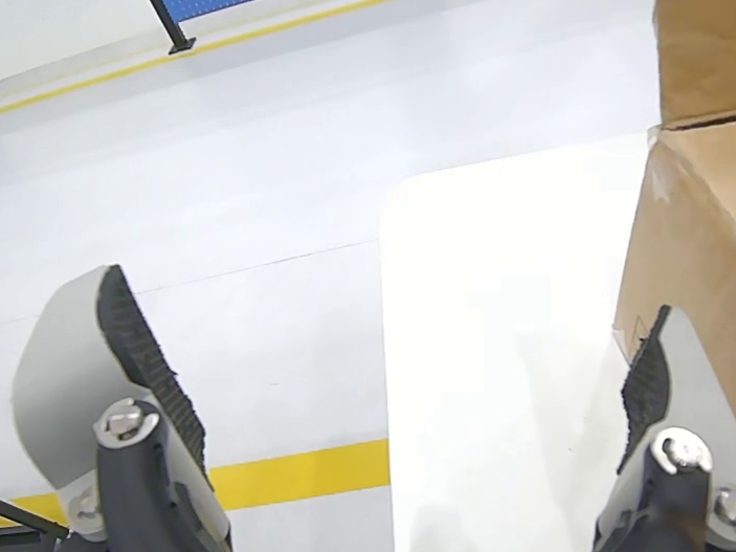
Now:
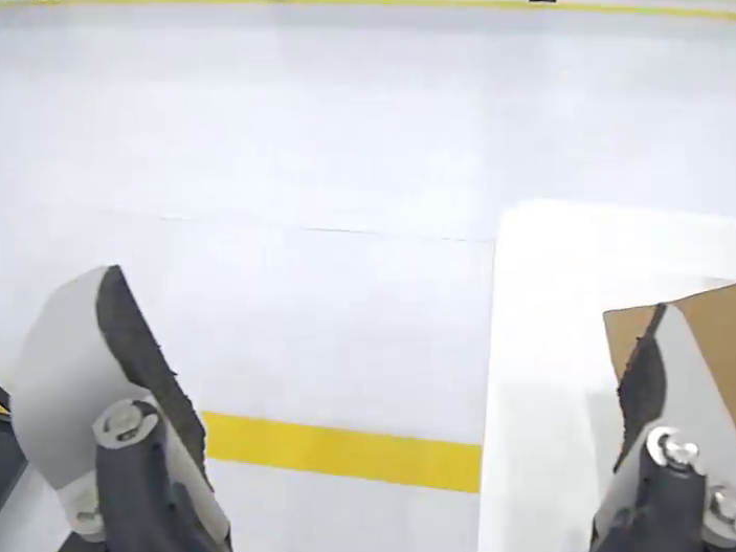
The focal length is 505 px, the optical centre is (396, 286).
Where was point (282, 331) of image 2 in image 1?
[264, 369]
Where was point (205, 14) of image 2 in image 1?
[119, 88]
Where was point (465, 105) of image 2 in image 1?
[386, 101]
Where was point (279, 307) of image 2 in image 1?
[256, 347]
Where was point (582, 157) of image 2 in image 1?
[509, 118]
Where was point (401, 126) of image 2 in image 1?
[330, 139]
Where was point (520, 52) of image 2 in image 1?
[427, 35]
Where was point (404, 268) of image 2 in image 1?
[366, 274]
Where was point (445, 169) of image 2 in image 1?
[382, 168]
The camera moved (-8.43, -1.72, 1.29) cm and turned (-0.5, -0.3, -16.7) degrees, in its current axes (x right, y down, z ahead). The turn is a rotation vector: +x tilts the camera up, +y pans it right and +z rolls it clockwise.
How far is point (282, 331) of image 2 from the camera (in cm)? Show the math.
Same point in image 1: (264, 369)
Lens distortion: small
Without the rotation = (264, 369) rotated by (0.5, 0.3, 16.7) degrees = (249, 324)
Disparity in x = 249 − 282 = -33 px
Pixels from centre = 249 − 396 = -147 px
Depth = (focal length × move right − pixels from centre × move ahead) / disparity = (505 × (-8.43) − (-147) × 1.29) / (-33) = (-4257.15 − (-189.63)) / (-33) = -4067.52 / (-33) = 123.3 cm
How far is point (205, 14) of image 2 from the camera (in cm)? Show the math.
Same point in image 1: (119, 88)
Lens distortion: too large to triangulate
Depth ≈ 259.3 cm
